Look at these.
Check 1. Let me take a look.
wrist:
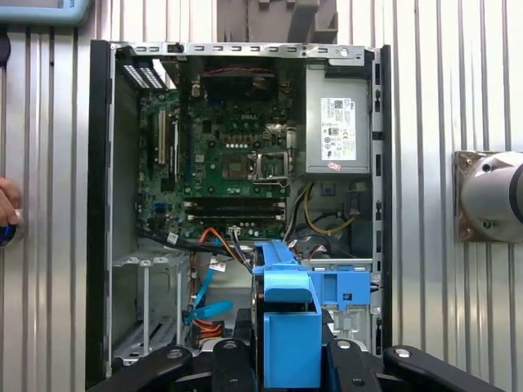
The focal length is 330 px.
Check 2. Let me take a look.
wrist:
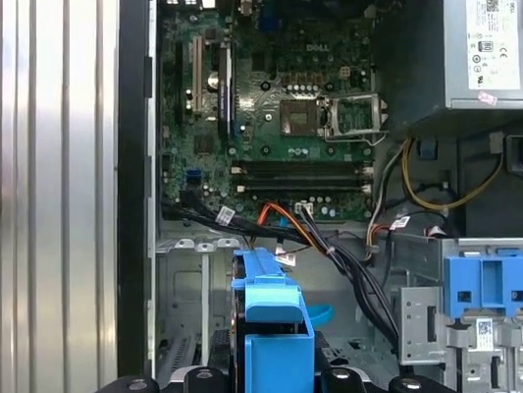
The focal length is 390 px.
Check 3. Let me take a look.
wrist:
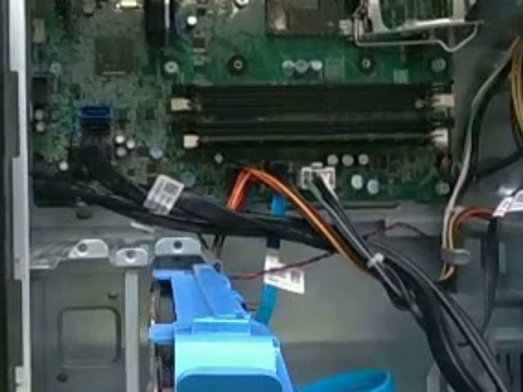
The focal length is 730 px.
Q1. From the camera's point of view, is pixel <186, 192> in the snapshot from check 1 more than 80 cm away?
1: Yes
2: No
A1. 2

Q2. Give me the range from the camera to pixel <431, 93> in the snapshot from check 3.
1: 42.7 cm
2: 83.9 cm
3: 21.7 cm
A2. 1

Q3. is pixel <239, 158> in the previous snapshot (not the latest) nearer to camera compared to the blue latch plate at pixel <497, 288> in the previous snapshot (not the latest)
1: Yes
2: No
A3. 2

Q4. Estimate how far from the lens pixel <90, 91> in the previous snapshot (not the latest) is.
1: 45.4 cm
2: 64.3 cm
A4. 1

